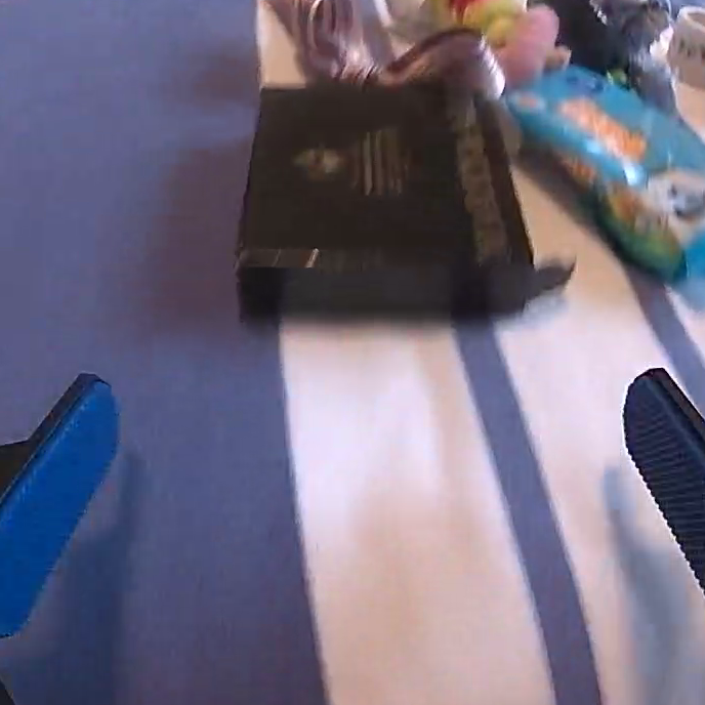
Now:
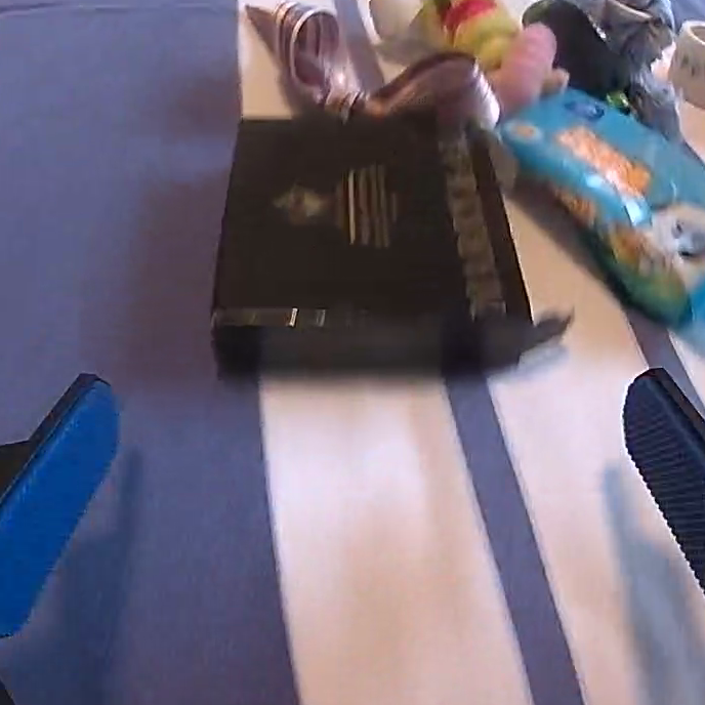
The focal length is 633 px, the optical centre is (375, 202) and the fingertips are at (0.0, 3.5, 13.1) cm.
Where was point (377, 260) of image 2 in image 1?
[391, 211]
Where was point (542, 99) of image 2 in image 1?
[545, 74]
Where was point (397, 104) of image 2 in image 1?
[408, 76]
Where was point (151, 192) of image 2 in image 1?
[170, 159]
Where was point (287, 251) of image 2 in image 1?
[307, 203]
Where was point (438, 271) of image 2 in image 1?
[447, 224]
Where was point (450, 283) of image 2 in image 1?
[459, 233]
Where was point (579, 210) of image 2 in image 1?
[579, 174]
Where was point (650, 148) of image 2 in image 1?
[646, 119]
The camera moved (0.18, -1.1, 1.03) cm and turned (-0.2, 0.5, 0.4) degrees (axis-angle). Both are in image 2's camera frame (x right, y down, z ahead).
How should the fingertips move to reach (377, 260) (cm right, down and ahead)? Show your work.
Same point in image 1: (391, 211)
Lens distortion: small
Corrected for the turn = (391, 211) rotated by (0.2, -0.5, -0.4) degrees = (386, 209)
Disparity in y = 209 - 260 = -51 px
Pixels from centre = 209 - 202 = 7 px
Depth = (focal length * move down - pixels from centre * move ahead) / disparity = (633 * (-1.1) - 7 * 1.03) / (-51) = (-696.3 - 7.21) / (-51) = -703.51 / (-51) = 13.8 cm
Right of the camera = (x - centre x) * depth / focal length = (377 - 375) * 13.8 / 633 = 0.0 cm
Down from the camera = (y - centre y) * depth / focal length = (260 - 202) * 13.8 / 633 = 1.3 cm
From the fingertips = (right, down, depth) - fingertips = (0.0, 1.3, 13.8) - (0.0, 3.5, 13.1) = (0.0, -2.2, 0.7) cm
Between the fingers? no
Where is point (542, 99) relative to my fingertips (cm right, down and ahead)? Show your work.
Same point in image 1: (545, 74)
Lens distortion: small
Corrected for the turn = (545, 74) rotated by (0.2, -0.5, -0.4) degrees = (538, 71)
Disparity in y = 71 - 99 = -28 px
Pixels from centre = 71 - 202 = -131 px
Depth = (focal length * move down - pixels from centre * move ahead) / disparity = (633 * (-1.1) - (-131) * 1.03) / (-28) = (-696.3 - (-134.93)) / (-28) = -561.37 / (-28) = 20.0 cm
Right of the camera ~ 5.4 cm
Down from the camera ~ -3.4 cm
From the fingertips = (right, down, depth) - fingertips = (5.4, -3.4, 20.0) - (0.0, 3.5, 13.1) = (5.4, -6.9, 6.9) cm
Between the fingers? no
